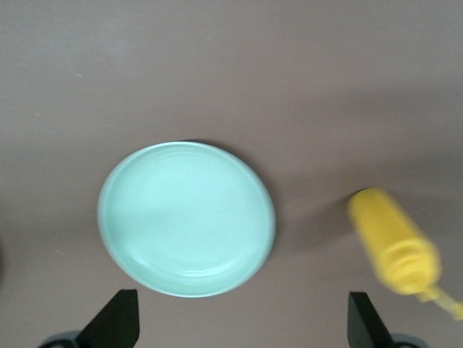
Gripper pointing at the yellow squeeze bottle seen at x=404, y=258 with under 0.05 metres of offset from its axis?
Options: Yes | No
No
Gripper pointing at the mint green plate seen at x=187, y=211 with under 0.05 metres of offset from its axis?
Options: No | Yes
No
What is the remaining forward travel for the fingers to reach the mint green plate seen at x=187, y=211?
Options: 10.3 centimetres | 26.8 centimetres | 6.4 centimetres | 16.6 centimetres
26.8 centimetres
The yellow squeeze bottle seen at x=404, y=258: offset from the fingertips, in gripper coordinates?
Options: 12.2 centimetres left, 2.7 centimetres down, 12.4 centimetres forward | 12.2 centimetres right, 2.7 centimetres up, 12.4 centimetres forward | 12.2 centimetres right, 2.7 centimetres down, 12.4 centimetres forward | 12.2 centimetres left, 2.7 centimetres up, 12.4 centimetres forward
12.2 centimetres right, 2.7 centimetres down, 12.4 centimetres forward
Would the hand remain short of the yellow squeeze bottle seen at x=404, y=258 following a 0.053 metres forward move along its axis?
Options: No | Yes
Yes
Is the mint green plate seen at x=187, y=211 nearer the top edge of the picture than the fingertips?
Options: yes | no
yes
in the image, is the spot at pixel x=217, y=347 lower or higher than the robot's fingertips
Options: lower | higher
lower
